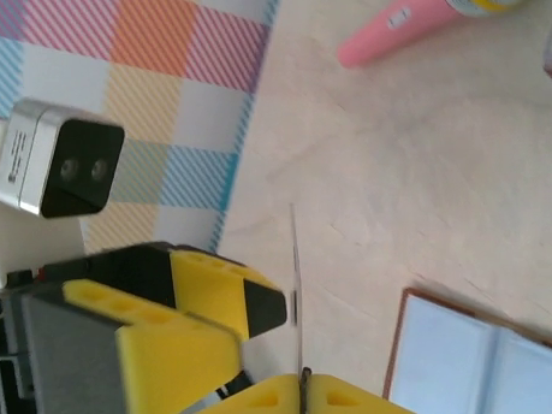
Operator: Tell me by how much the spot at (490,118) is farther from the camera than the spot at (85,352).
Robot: 12.9 centimetres
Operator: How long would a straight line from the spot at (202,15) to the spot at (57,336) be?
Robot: 51.0 centimetres
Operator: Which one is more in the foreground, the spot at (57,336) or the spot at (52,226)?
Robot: the spot at (57,336)
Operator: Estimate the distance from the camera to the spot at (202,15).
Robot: 57.7 centimetres
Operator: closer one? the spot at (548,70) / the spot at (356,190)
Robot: the spot at (548,70)
